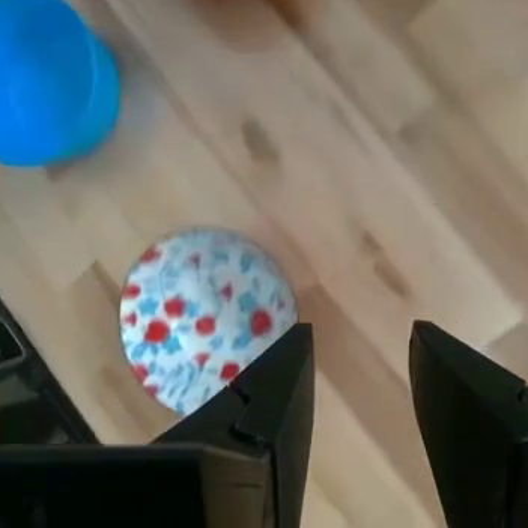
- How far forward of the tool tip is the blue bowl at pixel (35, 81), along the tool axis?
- about 12.0 in
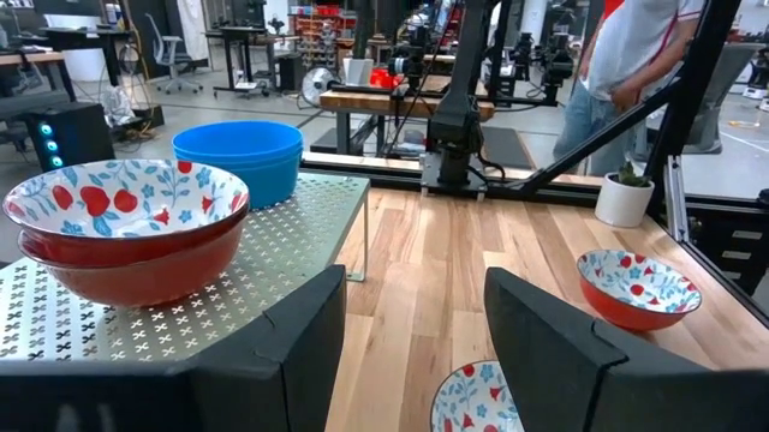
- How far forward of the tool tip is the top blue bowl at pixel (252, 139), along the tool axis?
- about 13.0 in
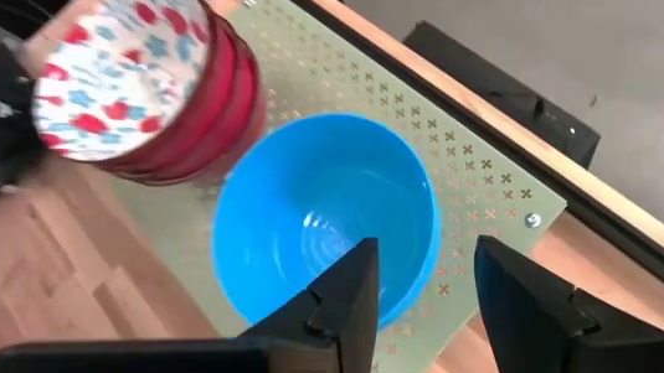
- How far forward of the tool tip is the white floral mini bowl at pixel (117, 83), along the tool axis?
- about 7.4 in
